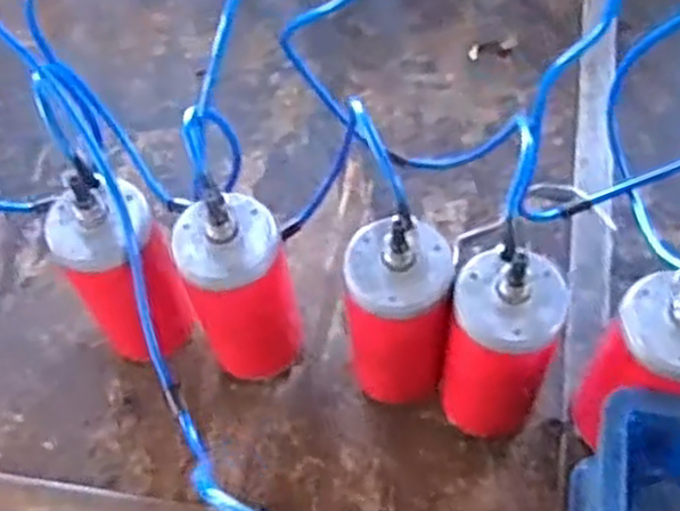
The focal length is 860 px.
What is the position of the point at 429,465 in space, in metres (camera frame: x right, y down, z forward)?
(0.071, 0.165, 0.678)

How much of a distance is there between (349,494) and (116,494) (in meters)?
0.18

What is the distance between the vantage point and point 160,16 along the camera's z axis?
93.2 centimetres

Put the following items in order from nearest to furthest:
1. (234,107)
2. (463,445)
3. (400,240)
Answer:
1. (400,240)
2. (463,445)
3. (234,107)

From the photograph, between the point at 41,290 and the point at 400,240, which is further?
the point at 41,290

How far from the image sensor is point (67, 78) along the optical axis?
26.76 inches

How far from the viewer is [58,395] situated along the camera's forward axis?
72.1 cm

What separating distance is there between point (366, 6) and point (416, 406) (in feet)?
1.42

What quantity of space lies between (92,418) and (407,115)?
16.14 inches

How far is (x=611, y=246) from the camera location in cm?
76.2

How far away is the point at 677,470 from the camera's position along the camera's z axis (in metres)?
0.57

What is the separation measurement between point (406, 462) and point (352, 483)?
0.148 feet

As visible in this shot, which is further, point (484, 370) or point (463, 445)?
point (463, 445)

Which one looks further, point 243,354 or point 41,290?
point 41,290

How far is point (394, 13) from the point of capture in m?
0.90

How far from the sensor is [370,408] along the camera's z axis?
70.1cm

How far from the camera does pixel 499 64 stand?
88.0 centimetres

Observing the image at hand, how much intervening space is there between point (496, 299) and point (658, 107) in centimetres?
39.6

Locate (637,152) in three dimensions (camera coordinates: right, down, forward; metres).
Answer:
(0.282, -0.098, 0.818)

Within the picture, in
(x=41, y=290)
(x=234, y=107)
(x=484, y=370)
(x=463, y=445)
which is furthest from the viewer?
(x=234, y=107)

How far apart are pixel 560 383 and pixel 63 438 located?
0.41 metres

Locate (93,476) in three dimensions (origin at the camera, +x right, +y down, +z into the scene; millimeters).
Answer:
(-195, 174, 686)

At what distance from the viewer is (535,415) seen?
685 mm
